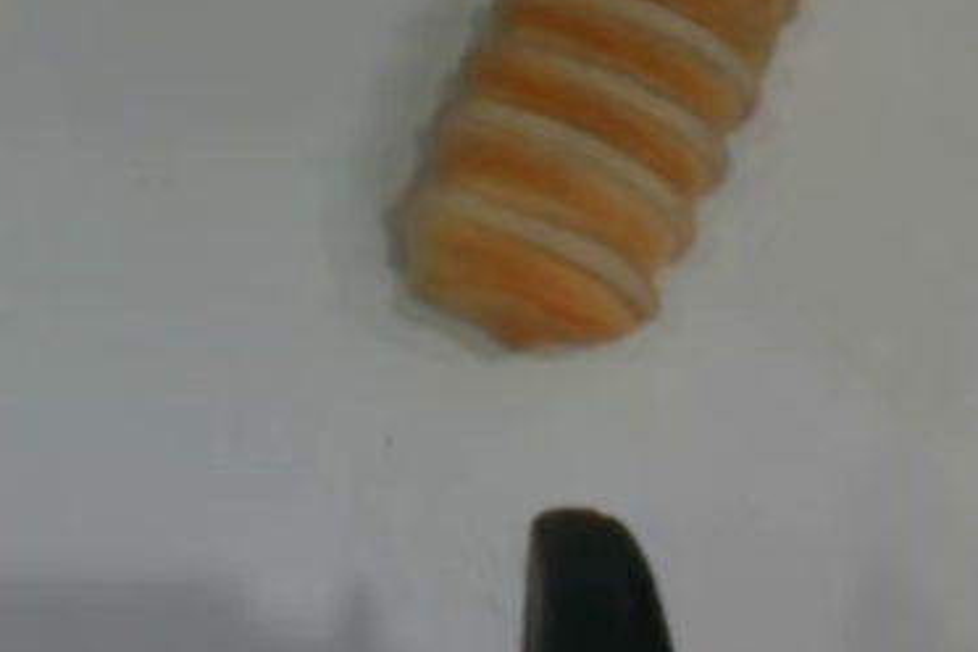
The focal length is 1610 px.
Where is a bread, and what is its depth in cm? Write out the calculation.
Pixel: (613, 59)
Opposite edges: (492, 2), (743, 124)
Apparent size = √((743 - 492)² + (124 - 2)²) = 279 px
True size ≈ 5.7 cm
Distance from the camera = focal length × true size / apparent size = 1610 × 5.7 / 279 = 32.9 cm
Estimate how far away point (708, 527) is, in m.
0.335
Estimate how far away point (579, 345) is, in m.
0.345
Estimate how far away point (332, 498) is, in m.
0.329
